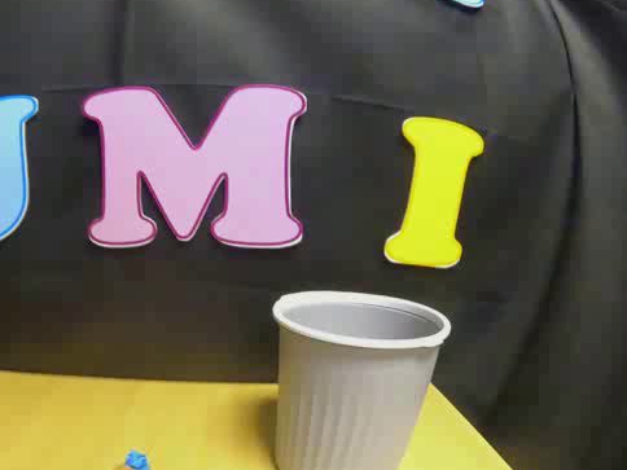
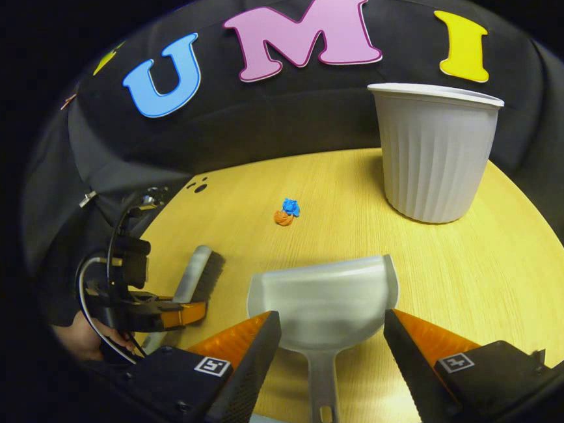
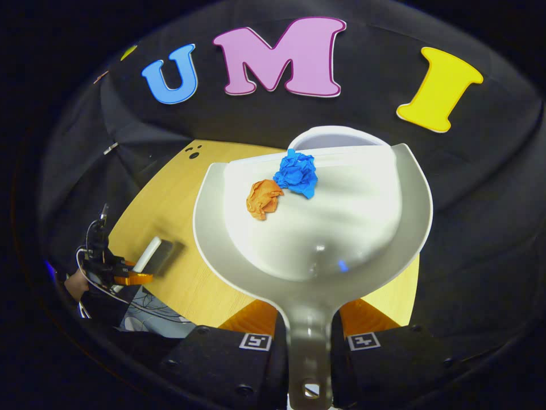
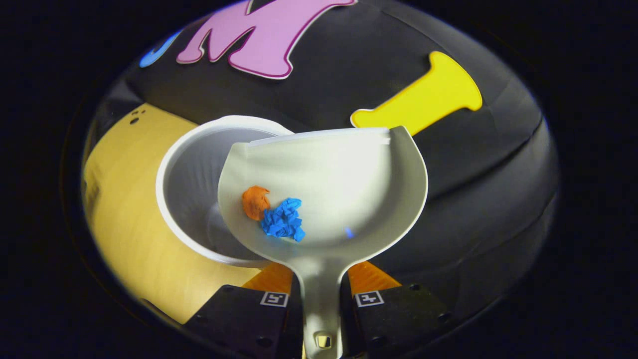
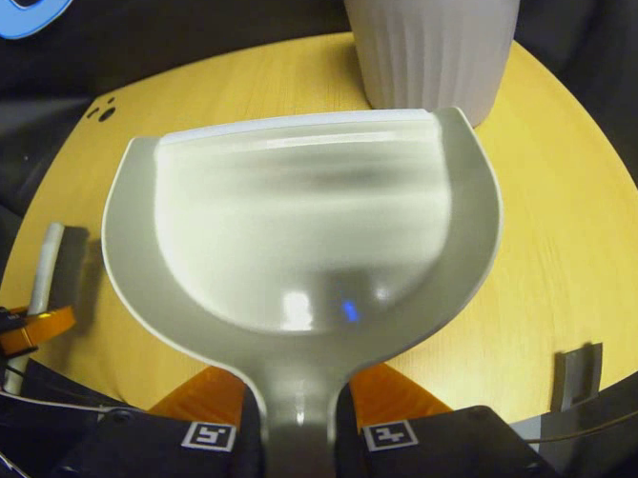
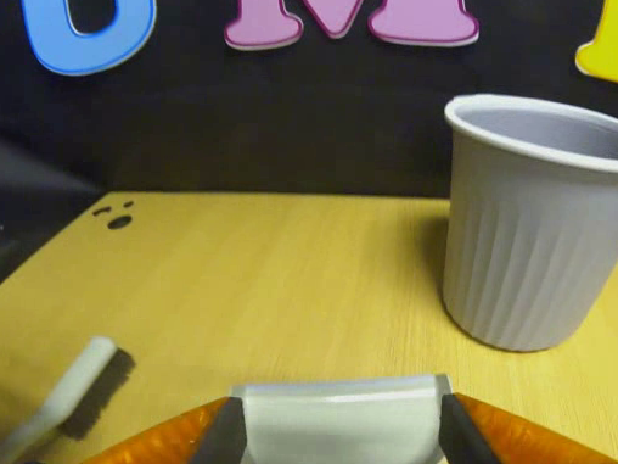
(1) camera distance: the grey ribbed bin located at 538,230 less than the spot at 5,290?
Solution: Yes
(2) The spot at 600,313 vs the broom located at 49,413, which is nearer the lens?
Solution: The broom located at 49,413
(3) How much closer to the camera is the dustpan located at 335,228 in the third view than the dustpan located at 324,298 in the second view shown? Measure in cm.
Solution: 11.2 centimeters
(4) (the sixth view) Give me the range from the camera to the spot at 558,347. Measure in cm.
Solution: Approx. 35.8 centimeters
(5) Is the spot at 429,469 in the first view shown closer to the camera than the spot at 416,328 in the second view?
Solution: No
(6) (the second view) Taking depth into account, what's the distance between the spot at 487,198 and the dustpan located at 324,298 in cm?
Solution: Approx. 43.6 centimeters
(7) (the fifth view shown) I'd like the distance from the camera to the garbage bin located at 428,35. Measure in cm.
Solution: Approx. 19.7 centimeters
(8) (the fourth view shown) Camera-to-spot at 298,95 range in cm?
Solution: Approx. 30.8 centimeters
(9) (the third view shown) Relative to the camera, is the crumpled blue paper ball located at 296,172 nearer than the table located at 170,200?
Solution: Yes
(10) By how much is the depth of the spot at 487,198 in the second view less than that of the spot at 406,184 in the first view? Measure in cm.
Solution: 49.8 centimeters
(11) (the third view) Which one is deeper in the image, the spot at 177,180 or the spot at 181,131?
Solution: The spot at 181,131
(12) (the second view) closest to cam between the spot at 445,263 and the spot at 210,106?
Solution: The spot at 445,263
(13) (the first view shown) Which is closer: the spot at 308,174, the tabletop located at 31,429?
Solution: The tabletop located at 31,429
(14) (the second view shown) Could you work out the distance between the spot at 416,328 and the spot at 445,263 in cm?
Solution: Approx. 21.7 centimeters
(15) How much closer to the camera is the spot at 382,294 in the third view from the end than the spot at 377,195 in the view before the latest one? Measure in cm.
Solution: 9.5 centimeters
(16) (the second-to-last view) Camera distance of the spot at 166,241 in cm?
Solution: Approx. 16.2 centimeters
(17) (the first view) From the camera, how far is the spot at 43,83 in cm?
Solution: Approx. 57.1 centimeters
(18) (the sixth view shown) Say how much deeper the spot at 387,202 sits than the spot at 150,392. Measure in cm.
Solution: Approx. 31.2 centimeters
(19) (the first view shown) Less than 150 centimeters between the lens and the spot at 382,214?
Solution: Yes
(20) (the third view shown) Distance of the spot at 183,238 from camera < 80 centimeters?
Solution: Yes
